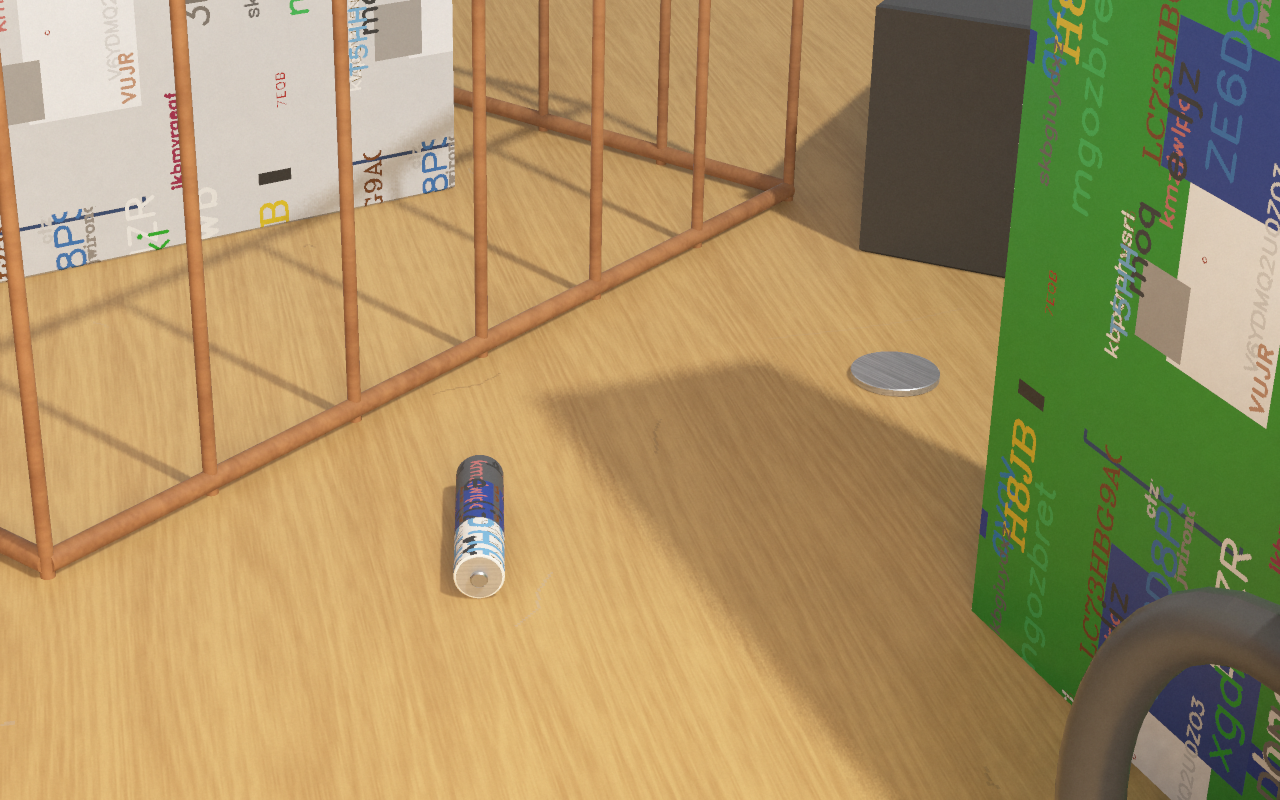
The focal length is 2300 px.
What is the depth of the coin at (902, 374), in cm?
56.9
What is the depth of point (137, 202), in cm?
62.2
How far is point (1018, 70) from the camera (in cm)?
60.1
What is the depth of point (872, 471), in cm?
52.6
